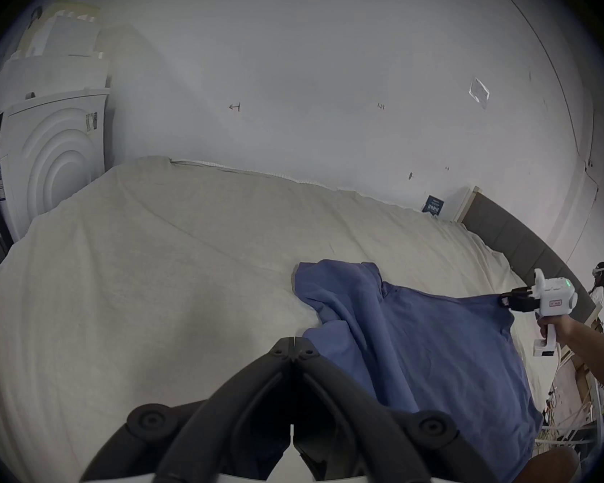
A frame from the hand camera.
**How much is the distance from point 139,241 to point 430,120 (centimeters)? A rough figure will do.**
133 cm

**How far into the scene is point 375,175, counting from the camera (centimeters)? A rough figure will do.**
102 cm

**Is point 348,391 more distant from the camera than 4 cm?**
yes

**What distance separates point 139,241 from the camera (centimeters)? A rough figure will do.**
28 cm

